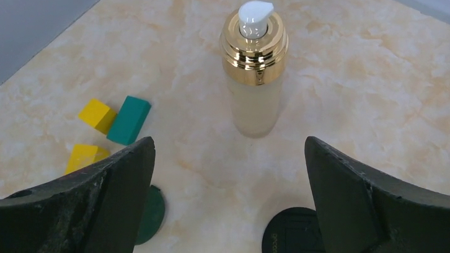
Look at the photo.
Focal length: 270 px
Distance, the dark green round disc located at (154, 214) to the teal block located at (126, 127)? Roughly is fine. Say it as you would aloud. Ninety millimetres
Out of the white bottle and the dark green round disc located at (154, 214), which is closer in? The white bottle
How long is it, the teal block? Roughly is fine. Say it as you would aloud. Fifty millimetres
